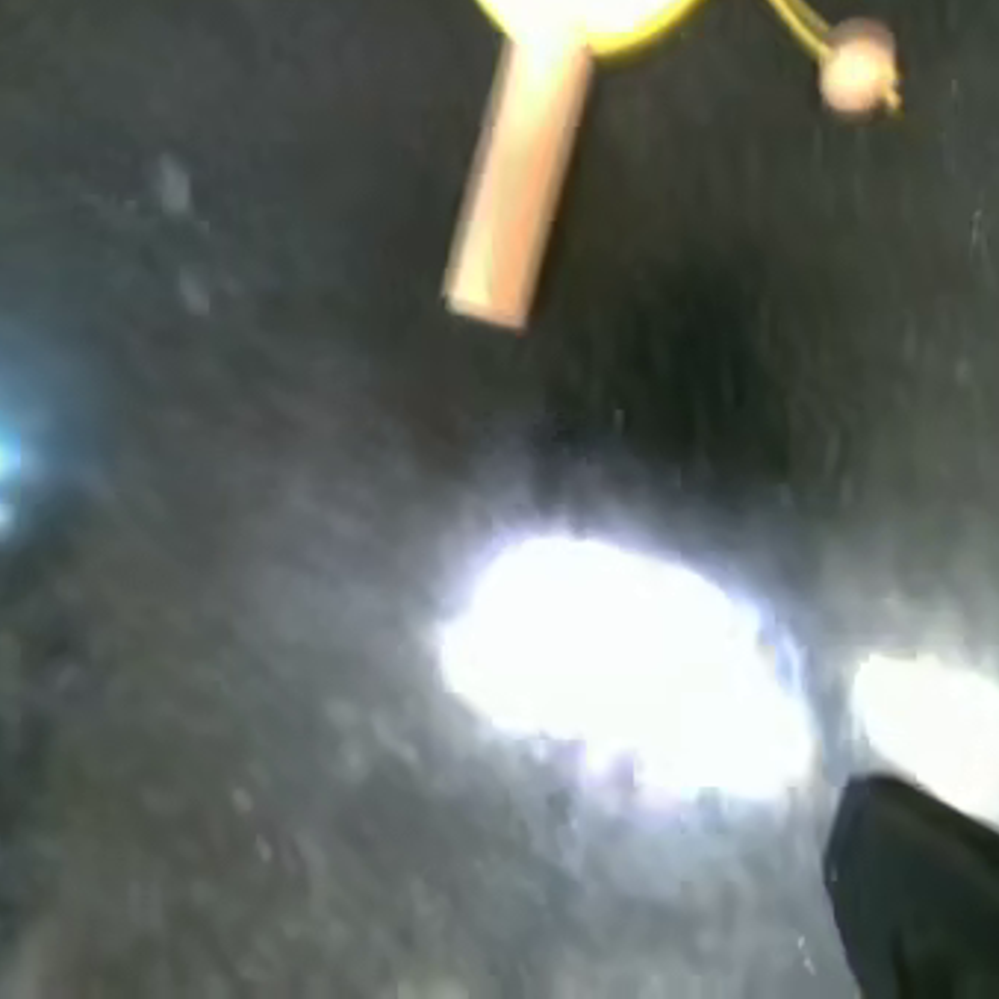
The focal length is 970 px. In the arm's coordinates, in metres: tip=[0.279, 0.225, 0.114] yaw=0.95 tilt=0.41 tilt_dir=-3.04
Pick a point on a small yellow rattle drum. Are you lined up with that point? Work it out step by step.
Small yellow rattle drum: at (552, 30)
Spot straight below the gripper: (542, 536)
Offset right in the picture ≈ -0.002 m
Offset up in the picture ≈ 0.094 m
Picture right, in the arm's axes = (cos(yaw), sin(yaw)) = (cos(0.95), sin(0.95)) = (0.582, 0.813)
Picture up, in the arm's axes = (-sin(yaw), cos(yaw)) = (-0.813, 0.582)
Move = offset right × picture right + offset up × picture up = -0.002 × (0.582, 0.813) + 0.094 × (-0.813, 0.582) = (-0.078, 0.053) m
New position = tip + move = (0.279, 0.225) + (-0.078, 0.053) = (0.201, 0.278) m
Length of the move = √((-0.078)² + 0.053²) = 0.094 m
Lined up (within 0.02 m)? 0.094 ≥ 0.02, so no
